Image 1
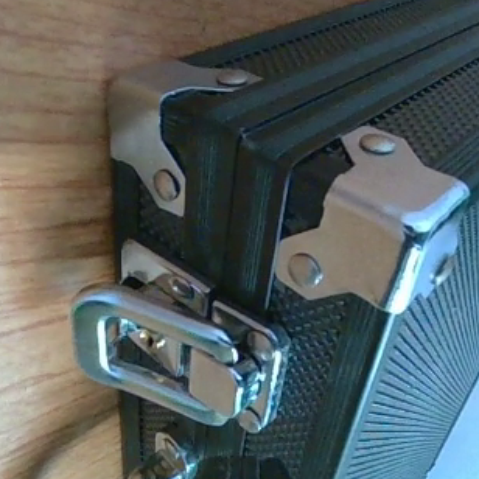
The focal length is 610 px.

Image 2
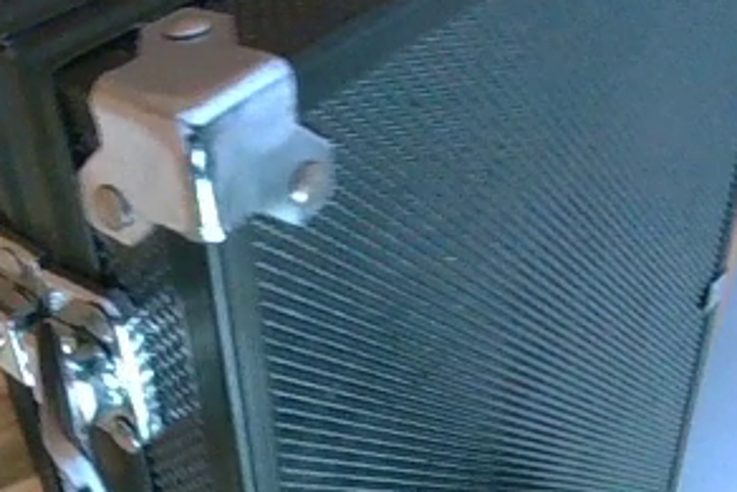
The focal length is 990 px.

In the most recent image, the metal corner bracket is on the left.
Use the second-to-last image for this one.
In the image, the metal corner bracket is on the right.
